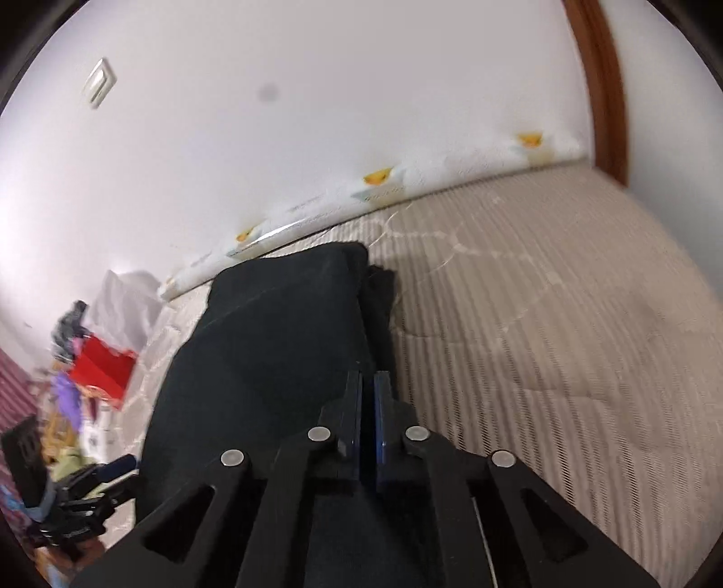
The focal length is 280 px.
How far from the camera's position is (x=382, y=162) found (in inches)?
15.66

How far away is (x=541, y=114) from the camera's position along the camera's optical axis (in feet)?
1.02

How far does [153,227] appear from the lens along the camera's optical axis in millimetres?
459

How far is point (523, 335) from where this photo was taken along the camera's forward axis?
0.20 meters

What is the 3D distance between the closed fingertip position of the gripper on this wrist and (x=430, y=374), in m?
0.10

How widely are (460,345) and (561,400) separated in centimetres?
9.4

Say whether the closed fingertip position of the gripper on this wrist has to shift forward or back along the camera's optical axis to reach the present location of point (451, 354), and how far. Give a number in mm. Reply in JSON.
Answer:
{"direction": "forward", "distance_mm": 87}

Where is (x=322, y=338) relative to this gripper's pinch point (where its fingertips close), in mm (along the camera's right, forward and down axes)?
(-26, 24, -22)

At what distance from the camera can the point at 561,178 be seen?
30.5 centimetres

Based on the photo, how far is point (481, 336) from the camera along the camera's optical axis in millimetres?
215

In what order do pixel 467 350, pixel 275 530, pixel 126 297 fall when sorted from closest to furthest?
pixel 275 530 < pixel 467 350 < pixel 126 297

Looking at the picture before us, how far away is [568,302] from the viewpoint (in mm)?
197

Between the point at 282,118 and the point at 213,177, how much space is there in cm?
17.0

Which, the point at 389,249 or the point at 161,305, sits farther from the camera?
the point at 161,305

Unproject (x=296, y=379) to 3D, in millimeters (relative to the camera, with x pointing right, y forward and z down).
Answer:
(-38, 143, 36)

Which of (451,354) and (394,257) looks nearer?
(451,354)

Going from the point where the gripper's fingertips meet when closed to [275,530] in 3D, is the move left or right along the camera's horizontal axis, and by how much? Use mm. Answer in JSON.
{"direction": "left", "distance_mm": 19}

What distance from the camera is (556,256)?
0.23 metres

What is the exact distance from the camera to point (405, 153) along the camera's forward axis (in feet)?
1.27

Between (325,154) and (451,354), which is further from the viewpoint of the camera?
(325,154)

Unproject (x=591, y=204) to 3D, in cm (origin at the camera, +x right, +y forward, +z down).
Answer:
(28.3, 25.3, -13.6)

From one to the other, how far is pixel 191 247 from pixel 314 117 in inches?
14.30

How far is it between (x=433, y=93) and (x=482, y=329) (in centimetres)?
34.4

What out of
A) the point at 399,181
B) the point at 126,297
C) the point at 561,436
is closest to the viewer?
the point at 561,436

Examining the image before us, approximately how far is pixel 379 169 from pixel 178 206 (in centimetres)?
39.8

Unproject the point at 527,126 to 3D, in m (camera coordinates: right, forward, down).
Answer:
(0.261, 0.333, -0.303)

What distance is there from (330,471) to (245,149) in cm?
48.0
